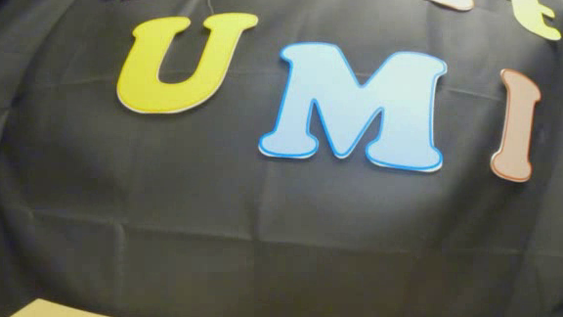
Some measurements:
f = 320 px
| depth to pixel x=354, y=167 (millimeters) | 665 |
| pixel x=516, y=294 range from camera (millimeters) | 576 |
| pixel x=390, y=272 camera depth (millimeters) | 614 |
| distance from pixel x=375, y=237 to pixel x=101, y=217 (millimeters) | 657 |
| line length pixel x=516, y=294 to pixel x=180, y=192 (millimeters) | 905 |
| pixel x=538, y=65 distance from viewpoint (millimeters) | 702 |
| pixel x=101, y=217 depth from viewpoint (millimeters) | 667 |
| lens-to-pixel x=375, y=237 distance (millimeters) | 632 |
